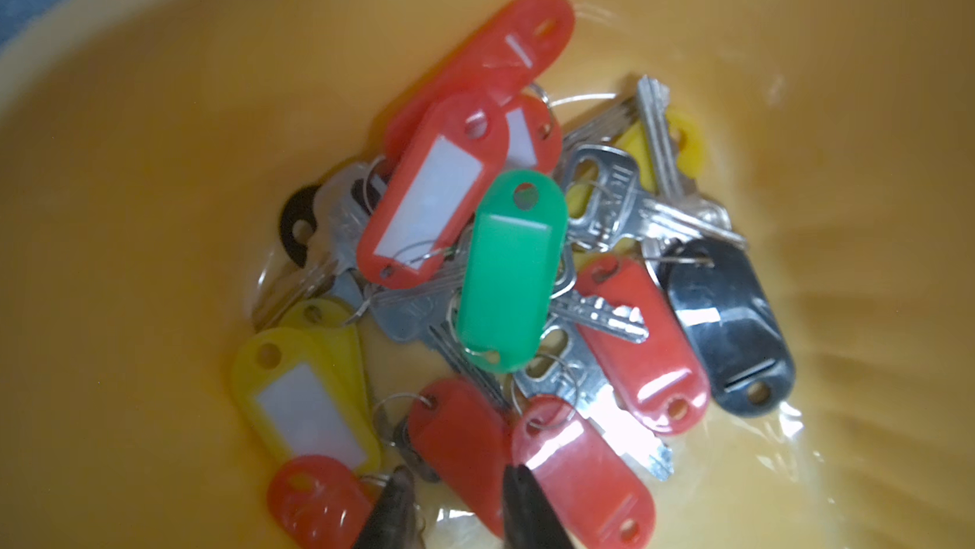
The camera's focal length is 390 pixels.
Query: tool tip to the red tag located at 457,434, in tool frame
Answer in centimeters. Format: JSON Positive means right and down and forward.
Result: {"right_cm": 0, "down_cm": 0, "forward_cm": 1}
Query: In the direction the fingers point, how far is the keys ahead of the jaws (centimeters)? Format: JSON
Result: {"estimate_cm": 4}
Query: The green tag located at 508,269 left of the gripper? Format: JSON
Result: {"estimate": false}
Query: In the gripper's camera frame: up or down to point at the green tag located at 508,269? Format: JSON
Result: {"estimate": "up"}
